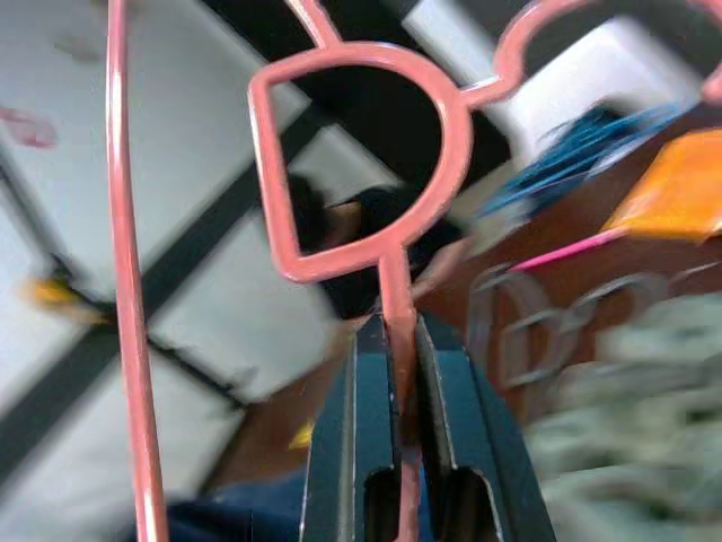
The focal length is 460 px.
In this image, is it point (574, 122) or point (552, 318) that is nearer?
point (552, 318)

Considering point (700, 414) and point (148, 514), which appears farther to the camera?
point (700, 414)

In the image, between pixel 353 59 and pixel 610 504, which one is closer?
pixel 353 59

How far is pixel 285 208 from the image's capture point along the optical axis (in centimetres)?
12.6

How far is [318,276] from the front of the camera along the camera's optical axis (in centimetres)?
11.8

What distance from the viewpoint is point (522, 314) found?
0.489 meters

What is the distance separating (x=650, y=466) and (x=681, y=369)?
58 mm

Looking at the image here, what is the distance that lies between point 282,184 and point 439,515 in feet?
0.299

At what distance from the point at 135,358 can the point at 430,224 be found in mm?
81

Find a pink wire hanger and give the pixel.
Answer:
(393, 278)

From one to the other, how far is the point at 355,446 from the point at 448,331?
0.112 ft

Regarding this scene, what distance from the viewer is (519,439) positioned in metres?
0.071

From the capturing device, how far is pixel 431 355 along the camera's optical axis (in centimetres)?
8.5

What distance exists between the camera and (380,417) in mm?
72

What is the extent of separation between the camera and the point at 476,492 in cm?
6.6

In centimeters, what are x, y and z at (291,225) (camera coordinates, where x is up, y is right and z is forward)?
(1.1, -1.9, 12.6)

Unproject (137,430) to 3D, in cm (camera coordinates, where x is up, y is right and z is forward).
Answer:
(-4.0, -5.4, 11.1)

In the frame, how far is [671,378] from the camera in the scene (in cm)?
25.8
